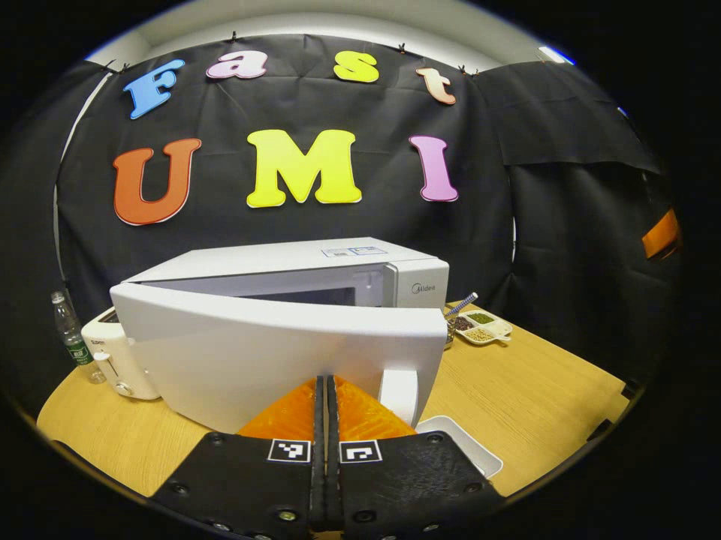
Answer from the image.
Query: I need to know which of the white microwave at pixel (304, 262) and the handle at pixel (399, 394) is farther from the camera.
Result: white microwave
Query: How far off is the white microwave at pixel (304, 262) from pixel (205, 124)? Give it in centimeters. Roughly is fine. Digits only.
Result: 65
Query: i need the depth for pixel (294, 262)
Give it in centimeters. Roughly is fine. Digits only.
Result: 27
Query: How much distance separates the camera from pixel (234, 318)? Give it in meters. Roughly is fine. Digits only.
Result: 0.13
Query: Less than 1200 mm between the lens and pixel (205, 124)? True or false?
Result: True
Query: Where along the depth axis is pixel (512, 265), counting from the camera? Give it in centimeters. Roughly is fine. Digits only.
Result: 86
